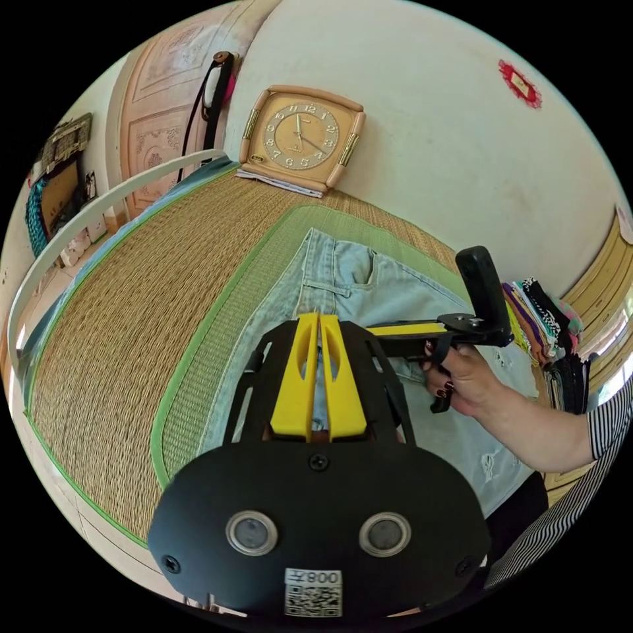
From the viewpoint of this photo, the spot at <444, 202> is 61.6 centimetres away.
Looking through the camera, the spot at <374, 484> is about 4.0 centimetres away.
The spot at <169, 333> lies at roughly 19.6 centimetres from the camera.
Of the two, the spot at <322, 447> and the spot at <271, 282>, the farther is the spot at <271, 282>.
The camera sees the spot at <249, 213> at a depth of 39.4 centimetres.
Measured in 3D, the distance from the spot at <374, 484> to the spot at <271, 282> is 29.9 centimetres.
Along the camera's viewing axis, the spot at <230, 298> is 25.7 centimetres out.
